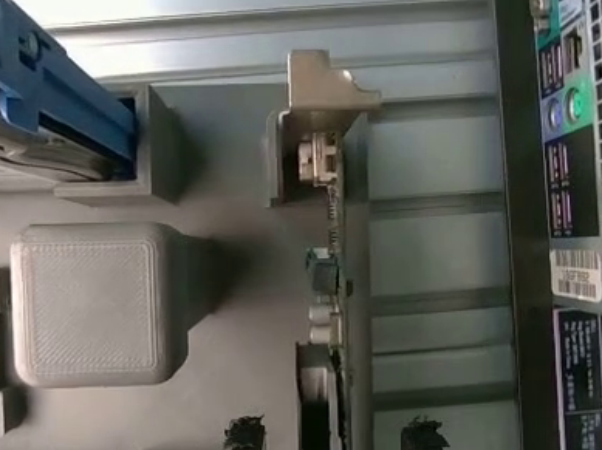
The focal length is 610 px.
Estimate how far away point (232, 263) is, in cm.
24.6
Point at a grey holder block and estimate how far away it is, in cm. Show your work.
Position in the image: (110, 296)
Edges: (111, 225), (116, 385)
Span in the image = √((116 − 111)² + (385 − 225)²) = 160 px
True span ≈ 2.8 cm
Depth = focal length × true span ÷ span in the image = 610 × 2.8 ÷ 160 = 10.7 cm
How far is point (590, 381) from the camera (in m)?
0.24
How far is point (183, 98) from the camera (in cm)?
24.4
